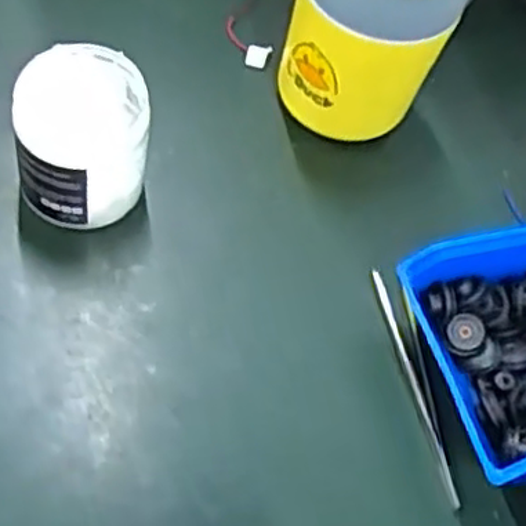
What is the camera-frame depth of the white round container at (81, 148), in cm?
48.2
